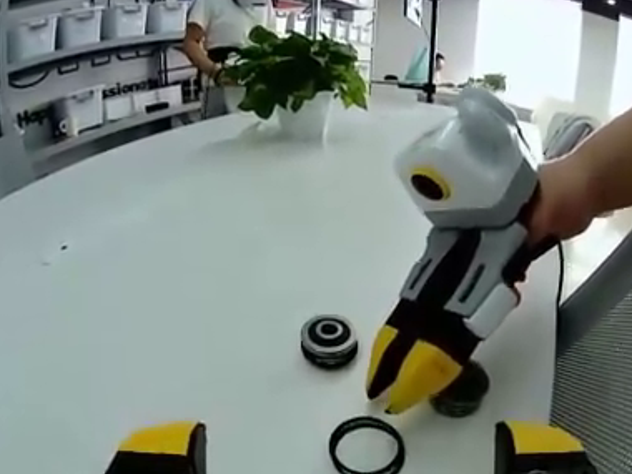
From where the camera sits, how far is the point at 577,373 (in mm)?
224

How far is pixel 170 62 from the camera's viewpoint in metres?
2.53

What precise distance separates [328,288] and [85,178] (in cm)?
74.5

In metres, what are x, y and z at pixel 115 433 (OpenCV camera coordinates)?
(-0.147, 0.131, 0.190)

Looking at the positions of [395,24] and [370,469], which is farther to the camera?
[395,24]

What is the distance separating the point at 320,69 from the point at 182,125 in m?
2.24

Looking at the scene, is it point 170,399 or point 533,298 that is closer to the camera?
point 170,399

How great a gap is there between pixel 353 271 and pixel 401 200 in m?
0.21

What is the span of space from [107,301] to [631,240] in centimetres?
52.1

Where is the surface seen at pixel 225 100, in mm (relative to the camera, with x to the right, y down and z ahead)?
(-425, -621, 1492)

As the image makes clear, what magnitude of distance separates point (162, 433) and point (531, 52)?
5.46m

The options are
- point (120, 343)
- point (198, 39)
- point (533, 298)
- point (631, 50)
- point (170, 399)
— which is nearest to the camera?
point (170, 399)

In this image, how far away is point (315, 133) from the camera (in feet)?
2.93

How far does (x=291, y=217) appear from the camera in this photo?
476 mm

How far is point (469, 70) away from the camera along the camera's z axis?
14.330 ft

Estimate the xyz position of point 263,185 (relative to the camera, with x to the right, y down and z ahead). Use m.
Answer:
(-0.090, -0.088, 0.592)

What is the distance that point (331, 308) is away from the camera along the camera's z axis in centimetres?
30.7

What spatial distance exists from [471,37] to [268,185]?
512.4 centimetres

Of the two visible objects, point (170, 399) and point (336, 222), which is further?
point (336, 222)

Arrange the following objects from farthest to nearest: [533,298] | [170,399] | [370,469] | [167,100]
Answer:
[167,100], [533,298], [170,399], [370,469]

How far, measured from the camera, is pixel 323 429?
20.0cm

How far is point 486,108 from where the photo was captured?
0.17m

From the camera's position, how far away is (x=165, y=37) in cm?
193.3
